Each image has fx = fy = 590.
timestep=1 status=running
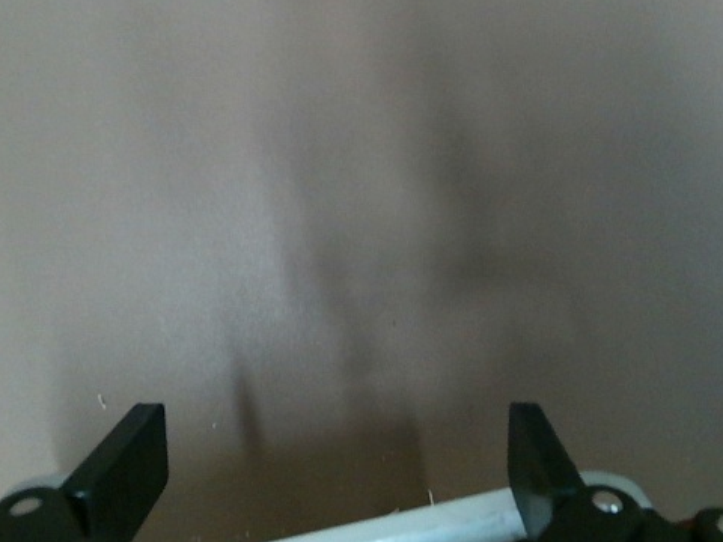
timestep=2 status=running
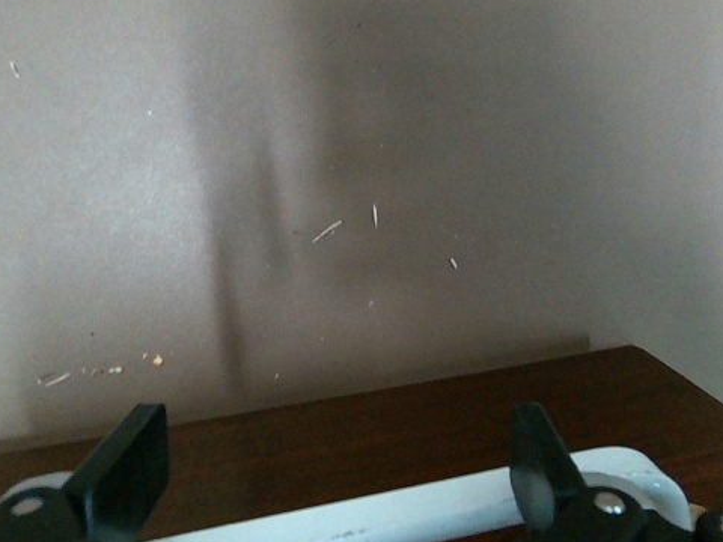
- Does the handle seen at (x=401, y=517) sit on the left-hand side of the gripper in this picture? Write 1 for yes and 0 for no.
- 0
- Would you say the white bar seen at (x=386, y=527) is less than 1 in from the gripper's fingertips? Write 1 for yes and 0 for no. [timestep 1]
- 0
